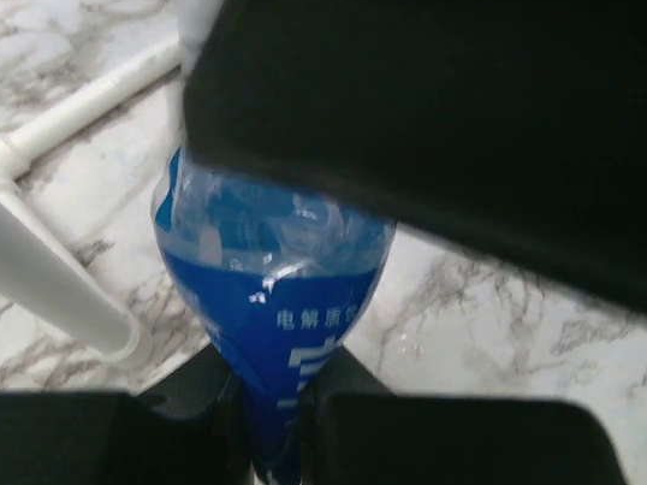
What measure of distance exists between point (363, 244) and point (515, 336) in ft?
1.022

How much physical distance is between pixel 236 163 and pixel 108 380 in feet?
1.019

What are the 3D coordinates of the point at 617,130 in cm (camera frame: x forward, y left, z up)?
(3.6, -2.2, 0.8)

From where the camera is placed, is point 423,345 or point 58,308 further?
point 423,345

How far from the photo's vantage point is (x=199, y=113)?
61 mm

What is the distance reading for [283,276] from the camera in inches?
2.98

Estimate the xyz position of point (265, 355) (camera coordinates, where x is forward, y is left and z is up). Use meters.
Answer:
(0.079, 0.010, -0.019)

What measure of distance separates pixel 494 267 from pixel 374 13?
357 millimetres

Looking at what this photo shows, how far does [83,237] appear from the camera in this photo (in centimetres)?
35.8

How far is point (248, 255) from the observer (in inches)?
3.02

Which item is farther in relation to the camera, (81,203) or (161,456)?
(81,203)

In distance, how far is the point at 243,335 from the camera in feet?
0.259

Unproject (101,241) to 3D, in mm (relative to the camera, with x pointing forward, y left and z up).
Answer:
(358, 172, 1)

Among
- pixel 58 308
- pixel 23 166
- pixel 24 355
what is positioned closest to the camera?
pixel 58 308

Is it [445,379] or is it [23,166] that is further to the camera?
[23,166]

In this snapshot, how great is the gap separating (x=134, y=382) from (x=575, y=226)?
1.096 feet

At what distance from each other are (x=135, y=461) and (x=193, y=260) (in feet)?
0.151

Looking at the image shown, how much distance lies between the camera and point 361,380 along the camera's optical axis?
0.279 feet

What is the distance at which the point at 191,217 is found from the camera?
0.265ft

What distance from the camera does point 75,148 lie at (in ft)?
1.275

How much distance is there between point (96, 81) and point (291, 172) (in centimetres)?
39.9

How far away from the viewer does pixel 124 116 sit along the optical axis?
1.329 ft

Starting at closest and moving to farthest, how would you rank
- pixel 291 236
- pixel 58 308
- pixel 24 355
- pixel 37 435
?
1. pixel 37 435
2. pixel 291 236
3. pixel 58 308
4. pixel 24 355
